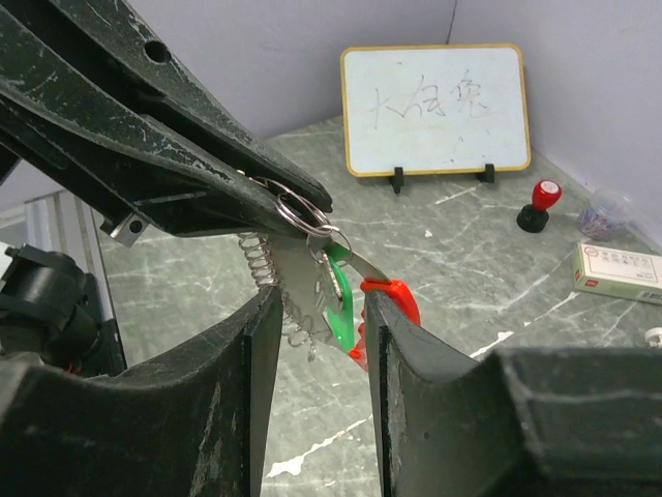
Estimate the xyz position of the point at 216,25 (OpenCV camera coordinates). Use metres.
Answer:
(-0.178, -0.321, 0.588)

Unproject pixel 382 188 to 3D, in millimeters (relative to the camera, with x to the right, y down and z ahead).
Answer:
(70, -91, 659)

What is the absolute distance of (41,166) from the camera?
0.154m

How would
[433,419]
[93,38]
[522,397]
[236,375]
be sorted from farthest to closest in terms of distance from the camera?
[93,38] > [236,375] > [433,419] > [522,397]

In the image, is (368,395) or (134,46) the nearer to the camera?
(134,46)

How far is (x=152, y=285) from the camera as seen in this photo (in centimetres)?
54.6

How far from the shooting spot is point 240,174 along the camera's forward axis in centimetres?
14.7

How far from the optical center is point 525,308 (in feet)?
1.714

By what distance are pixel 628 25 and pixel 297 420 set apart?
64.9 cm

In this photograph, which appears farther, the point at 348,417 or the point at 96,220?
the point at 96,220

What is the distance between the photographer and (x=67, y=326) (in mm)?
433

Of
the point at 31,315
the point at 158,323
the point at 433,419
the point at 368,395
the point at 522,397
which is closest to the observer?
the point at 522,397

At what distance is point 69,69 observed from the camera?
0.126 meters

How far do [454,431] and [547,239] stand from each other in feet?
2.026

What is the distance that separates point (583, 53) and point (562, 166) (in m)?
0.182

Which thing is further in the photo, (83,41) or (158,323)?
(158,323)

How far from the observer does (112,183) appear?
16.2cm

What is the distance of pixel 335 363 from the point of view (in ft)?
1.568

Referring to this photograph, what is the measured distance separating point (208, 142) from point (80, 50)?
50 millimetres

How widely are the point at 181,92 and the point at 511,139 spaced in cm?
62.4

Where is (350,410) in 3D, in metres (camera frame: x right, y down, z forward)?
(0.012, 0.181, 0.445)

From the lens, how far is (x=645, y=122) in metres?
0.556

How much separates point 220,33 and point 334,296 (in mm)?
579
